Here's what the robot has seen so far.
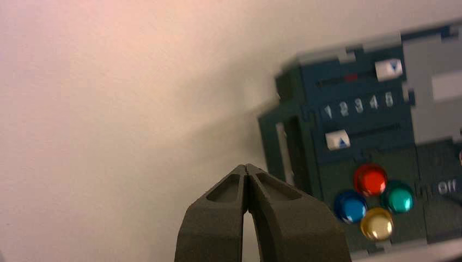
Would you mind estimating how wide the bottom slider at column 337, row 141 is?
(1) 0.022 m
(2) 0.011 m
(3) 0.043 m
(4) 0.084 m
1

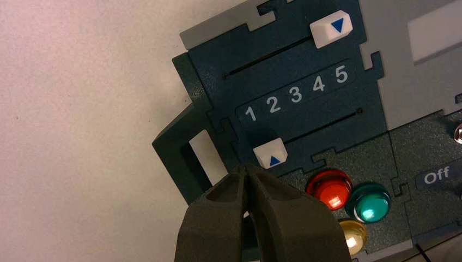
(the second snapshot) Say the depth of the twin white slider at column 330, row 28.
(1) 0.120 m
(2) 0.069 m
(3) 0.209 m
1

